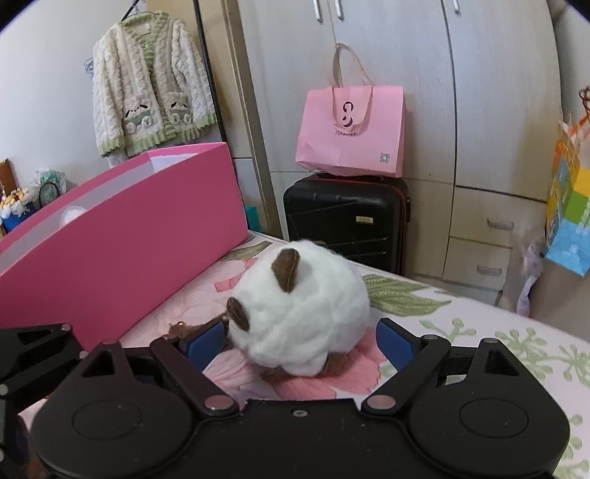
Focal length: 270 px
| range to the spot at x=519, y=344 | 14 centimeters |
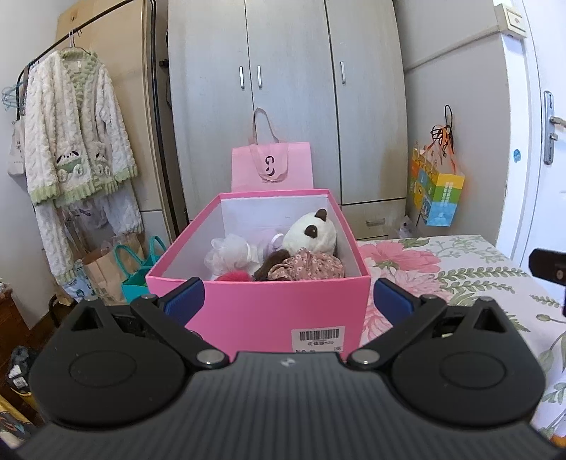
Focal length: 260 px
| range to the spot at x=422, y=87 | 93 centimeters |
